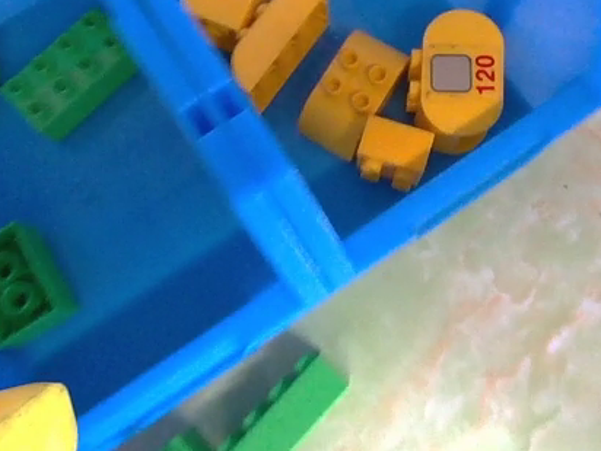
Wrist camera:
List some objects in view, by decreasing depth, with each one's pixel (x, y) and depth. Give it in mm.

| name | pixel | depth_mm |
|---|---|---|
| orange toy brick | [365, 72] | 282 |
| green toy brick | [56, 92] | 280 |
| orange toy brick | [455, 79] | 267 |
| orange toy brick | [398, 152] | 262 |

